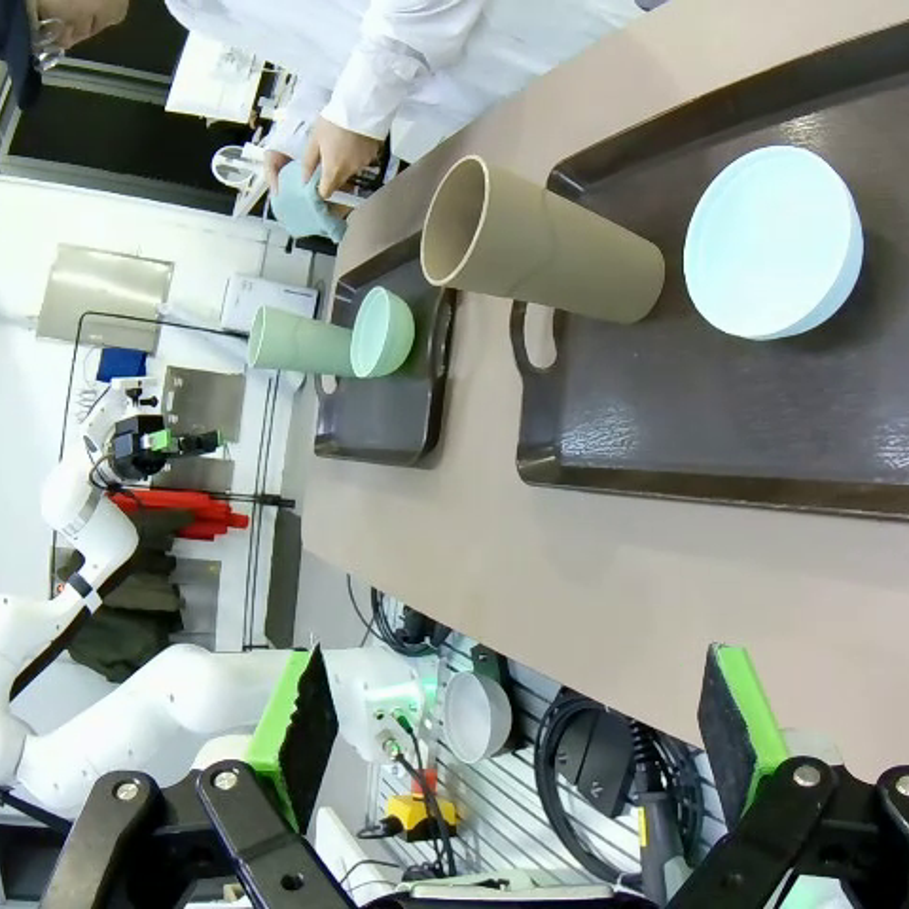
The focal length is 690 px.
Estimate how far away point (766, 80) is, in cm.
38.1
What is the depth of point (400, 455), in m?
0.803
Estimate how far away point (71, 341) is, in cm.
356.4
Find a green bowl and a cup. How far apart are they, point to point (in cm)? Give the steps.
Green bowl: pixel (381, 336), depth ≈ 80.6 cm
Cup: pixel (500, 237), depth ≈ 39.1 cm
Gap across the image ≈ 14.4 cm
Depth gap = 80.6 − 39.1 = 41.5 cm
Total distance = √(gap across the image² + depth gap²) = √(14.4² + 41.5²) = 43.9 cm
